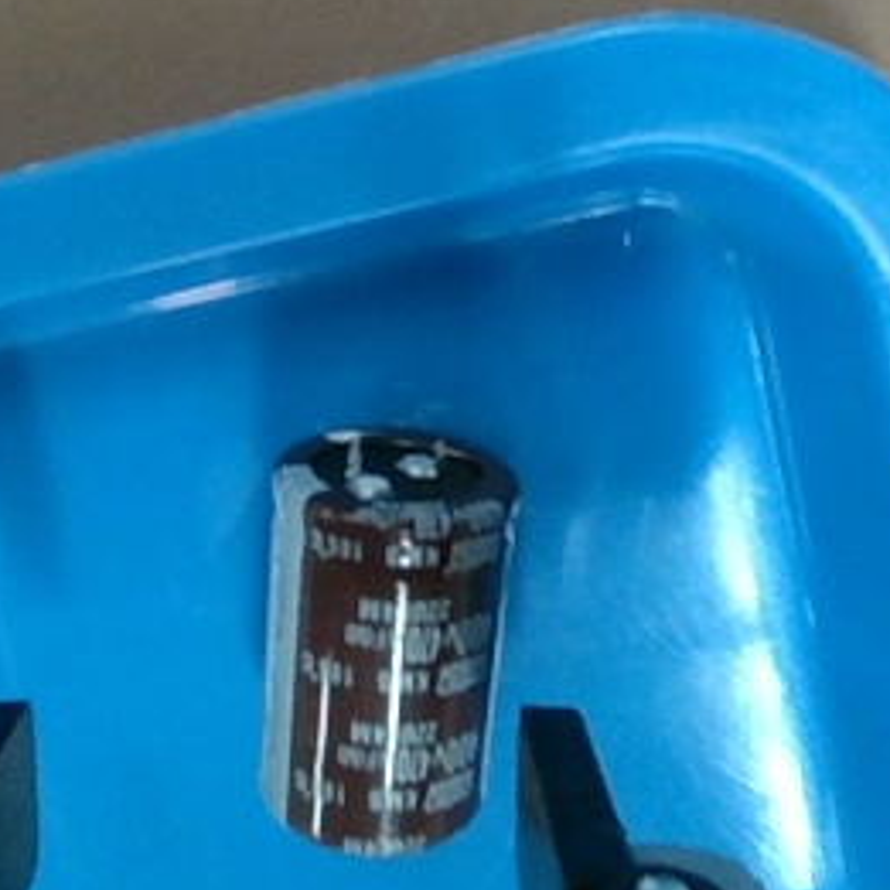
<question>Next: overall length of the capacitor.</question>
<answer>Estimated 5.2 cm.</answer>
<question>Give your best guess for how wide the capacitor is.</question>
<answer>Roughly 2.7 cm.</answer>
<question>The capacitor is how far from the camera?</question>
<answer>15.3 cm from the camera.</answer>
